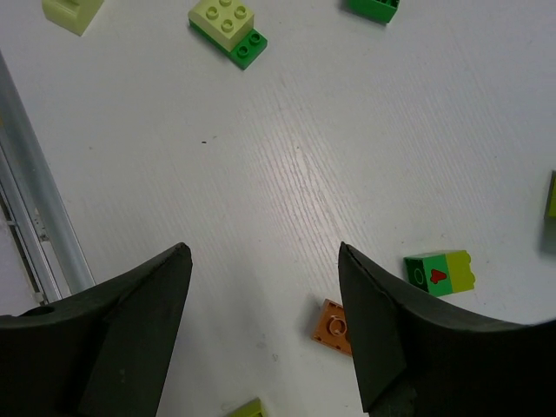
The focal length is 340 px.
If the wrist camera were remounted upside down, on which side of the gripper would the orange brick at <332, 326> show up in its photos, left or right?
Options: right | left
left
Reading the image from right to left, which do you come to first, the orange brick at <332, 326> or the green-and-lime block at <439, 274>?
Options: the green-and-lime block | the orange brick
the green-and-lime block
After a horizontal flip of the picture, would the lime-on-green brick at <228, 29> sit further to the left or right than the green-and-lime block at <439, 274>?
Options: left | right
right
